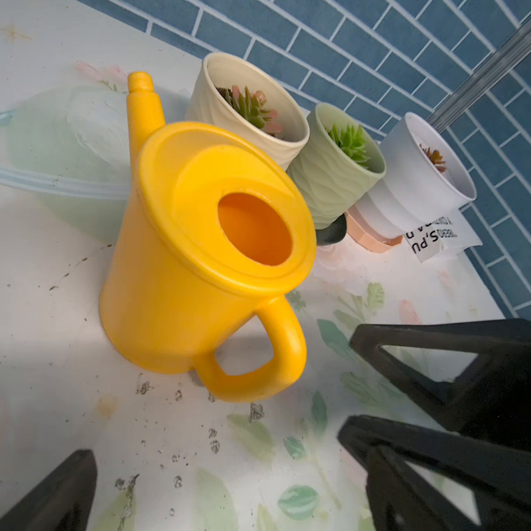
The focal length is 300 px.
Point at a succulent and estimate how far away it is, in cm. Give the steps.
Location: (247, 104)
Opposite edges: (232, 87), (282, 129)
Apparent size = √((282 - 232)² + (129 - 87)²) = 65 px
Actual size ≈ 5.7 cm
Depth = focal length × actual size / apparent size = 300 × 5.7 / 65 = 26.3 cm
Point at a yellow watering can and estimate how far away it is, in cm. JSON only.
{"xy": [215, 246], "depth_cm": 11.9}
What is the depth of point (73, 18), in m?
0.355
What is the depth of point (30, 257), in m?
0.202
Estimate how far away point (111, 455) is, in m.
0.172
